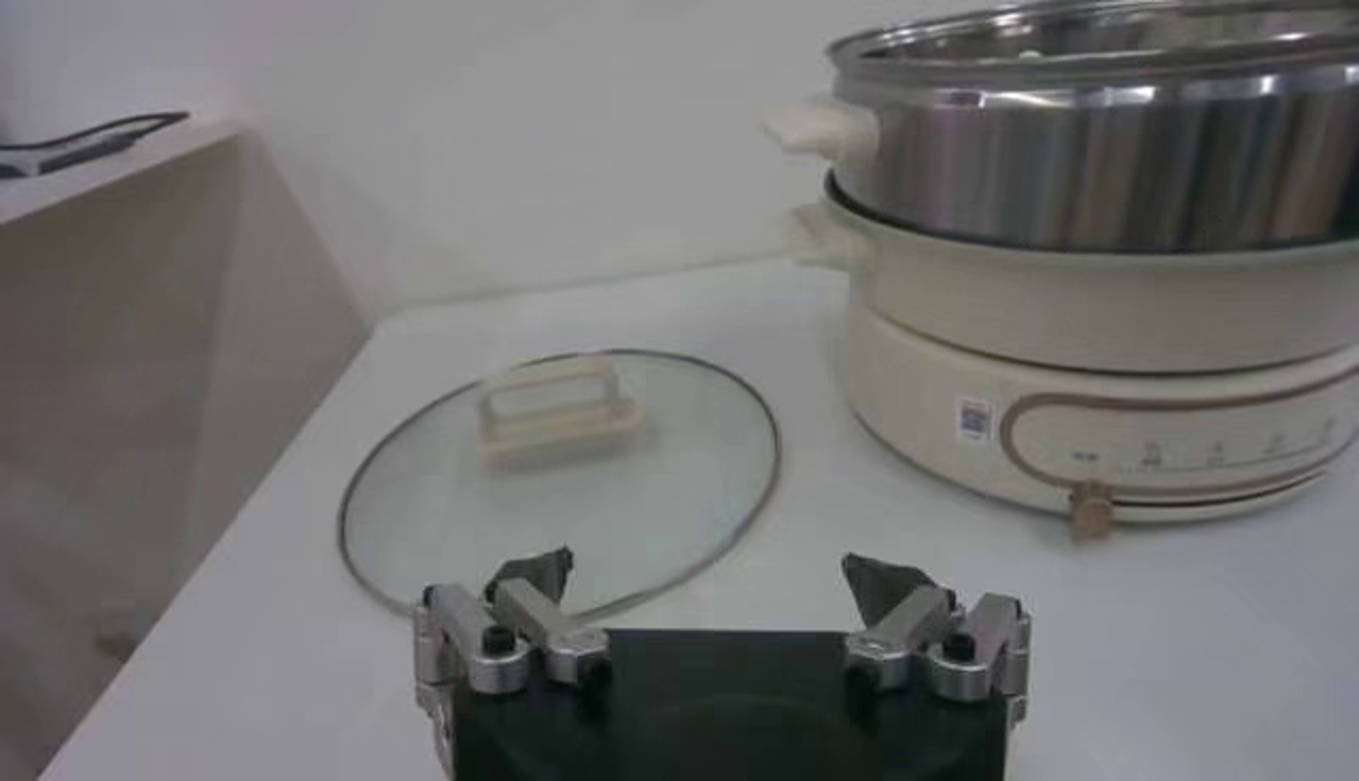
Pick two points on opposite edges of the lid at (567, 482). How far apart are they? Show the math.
Real size ≈ 27.6 cm
Endpoints: (351, 482), (773, 482)
Size in the image = 773 - 351 = 422 px
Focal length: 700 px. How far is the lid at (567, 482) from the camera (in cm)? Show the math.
Depth = focal length · real size / size in the image = 700 · 27.6 / 422 = 45.8 cm
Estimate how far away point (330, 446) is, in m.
0.51
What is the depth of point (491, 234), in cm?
69.4
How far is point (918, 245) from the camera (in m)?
0.33
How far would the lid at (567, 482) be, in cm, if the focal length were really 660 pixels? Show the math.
Depth = focal length · real size / size in the image = 660 · 27.6 / 422 = 43.2 cm
